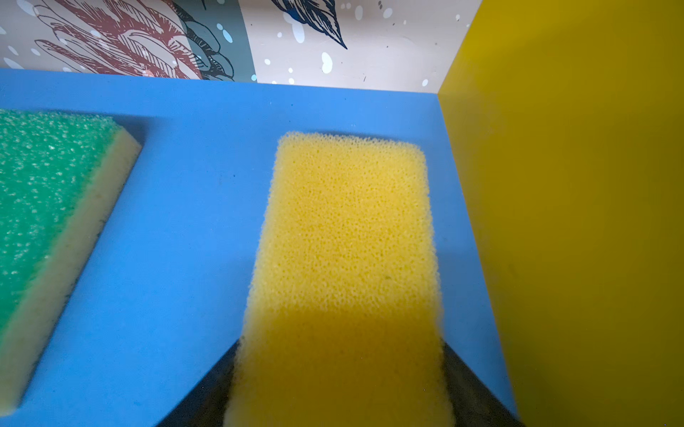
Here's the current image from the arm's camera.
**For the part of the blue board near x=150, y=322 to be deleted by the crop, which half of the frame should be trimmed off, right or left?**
left

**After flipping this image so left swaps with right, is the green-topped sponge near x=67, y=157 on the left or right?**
right

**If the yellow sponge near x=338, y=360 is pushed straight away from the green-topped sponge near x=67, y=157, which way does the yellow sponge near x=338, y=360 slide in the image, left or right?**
right

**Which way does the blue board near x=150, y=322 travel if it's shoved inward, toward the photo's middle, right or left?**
right

